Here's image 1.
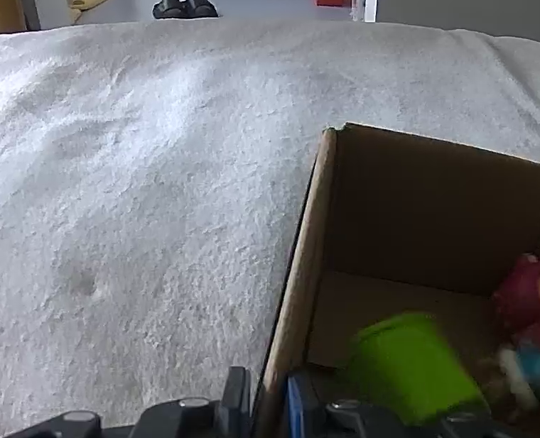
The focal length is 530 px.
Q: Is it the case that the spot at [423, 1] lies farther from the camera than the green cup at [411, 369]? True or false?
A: true
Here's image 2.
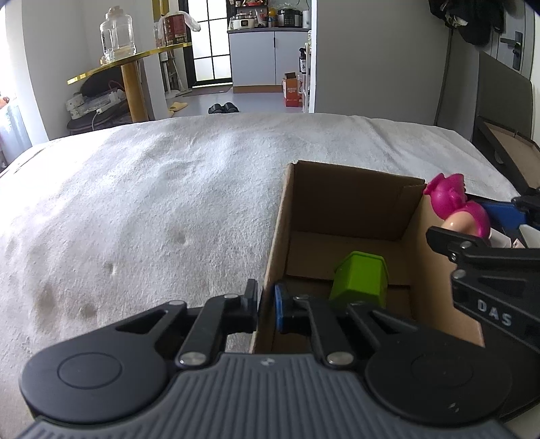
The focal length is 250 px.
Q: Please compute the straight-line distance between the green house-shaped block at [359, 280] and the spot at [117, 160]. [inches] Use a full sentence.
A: The direct distance between the green house-shaped block at [359, 280] and the spot at [117, 160] works out to 23.4 in.
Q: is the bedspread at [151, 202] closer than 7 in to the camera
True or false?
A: false
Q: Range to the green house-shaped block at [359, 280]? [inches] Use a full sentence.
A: The green house-shaped block at [359, 280] appears at a camera distance of 7.5 in.
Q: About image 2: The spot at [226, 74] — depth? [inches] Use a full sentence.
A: The camera is separated from the spot at [226, 74] by 112.9 in.
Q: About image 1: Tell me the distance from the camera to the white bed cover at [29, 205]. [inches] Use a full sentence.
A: The camera is separated from the white bed cover at [29, 205] by 15.0 in.
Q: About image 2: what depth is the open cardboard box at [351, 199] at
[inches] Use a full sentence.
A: Looking through the camera, the open cardboard box at [351, 199] is about 10.4 in away.
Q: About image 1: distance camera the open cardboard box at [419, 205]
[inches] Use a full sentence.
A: The z-distance from the camera to the open cardboard box at [419, 205] is 10.4 in.
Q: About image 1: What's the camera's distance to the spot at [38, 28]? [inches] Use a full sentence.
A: The z-distance from the camera to the spot at [38, 28] is 65.1 in.
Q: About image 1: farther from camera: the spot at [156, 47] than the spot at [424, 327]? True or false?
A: true
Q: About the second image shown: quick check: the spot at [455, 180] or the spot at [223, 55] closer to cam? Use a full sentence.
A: Measured from the camera, the closer of the spot at [455, 180] and the spot at [223, 55] is the spot at [455, 180].
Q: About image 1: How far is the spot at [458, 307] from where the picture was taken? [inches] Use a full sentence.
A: The estimated depth of the spot at [458, 307] from the camera is 11.2 in.
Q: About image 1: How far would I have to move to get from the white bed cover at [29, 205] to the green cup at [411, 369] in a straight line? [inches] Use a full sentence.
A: The real-world distance between the white bed cover at [29, 205] and the green cup at [411, 369] is approximately 12.3 in.
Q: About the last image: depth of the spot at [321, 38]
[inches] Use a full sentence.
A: Measured from the camera, the spot at [321, 38] is 47.1 in away.
